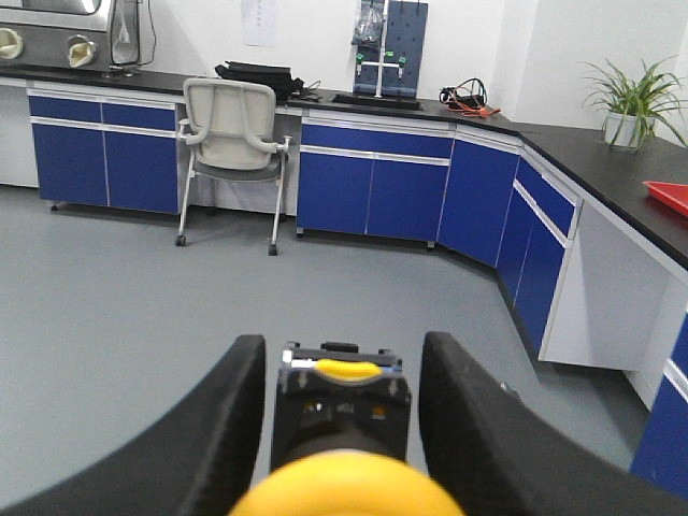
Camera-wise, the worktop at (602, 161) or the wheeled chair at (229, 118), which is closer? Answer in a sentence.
When the worktop at (602, 161) and the wheeled chair at (229, 118) are compared by distance to the camera, the closer is the worktop.
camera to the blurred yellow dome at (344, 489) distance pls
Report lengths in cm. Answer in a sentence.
Seen from the camera, the blurred yellow dome at (344, 489) lies at a depth of 7.5 centimeters.
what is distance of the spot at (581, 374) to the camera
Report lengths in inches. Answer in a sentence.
From where the picture was taken, the spot at (581, 374) is about 78.8 inches away.
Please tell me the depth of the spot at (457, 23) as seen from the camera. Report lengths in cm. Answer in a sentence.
Relative to the camera, the spot at (457, 23) sits at a depth of 322.7 centimeters.
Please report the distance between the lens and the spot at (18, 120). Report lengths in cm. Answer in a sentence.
Along the camera's viewing axis, the spot at (18, 120) is 313.5 centimeters out.
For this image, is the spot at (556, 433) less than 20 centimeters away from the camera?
Yes
